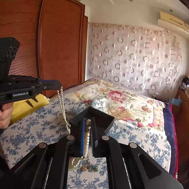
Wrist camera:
<question>What's the spatial distance between the black open box at pixel <100, 116> and pixel <148, 69> in m? A rough figure will do.</question>
<answer>1.9 m</answer>
<question>What's the spatial distance between pixel <54, 97> and pixel <110, 93> in m? A rough figure will do.</question>
<answer>0.8 m</answer>
<question>What's the spatial distance between pixel <139, 83> and pixel <116, 164> in m? A rough figure will do.</question>
<answer>2.2 m</answer>
<question>What's the spatial distance between pixel <134, 71> and pixel <132, 39> in m? A rough figure will do.</question>
<answer>0.8 m</answer>
<question>Figure out whether the black open box at pixel <100, 116> or pixel <116, 164> is nearer the camera.</question>
<answer>pixel <116, 164></answer>
<question>Tell me the distance between the camera and pixel <134, 71>. (in m) A rough figure will do.</question>
<answer>1.9 m</answer>
<question>Estimate how far from the lens pixel <148, 69> is. (in m) A rough figure will do.</question>
<answer>1.7 m</answer>
